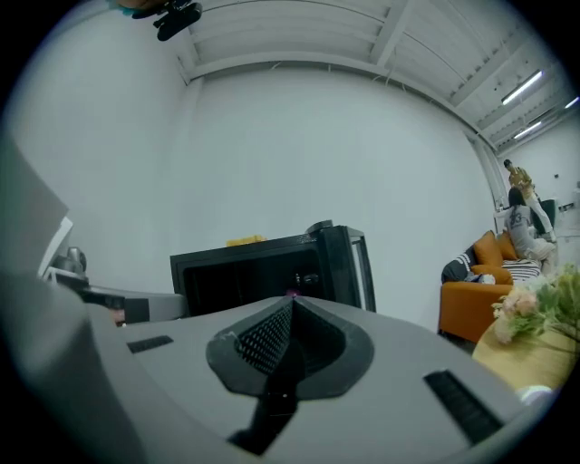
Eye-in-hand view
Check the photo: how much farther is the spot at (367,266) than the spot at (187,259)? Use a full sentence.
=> The extra depth of the spot at (367,266) over the spot at (187,259) is 240 millimeters.
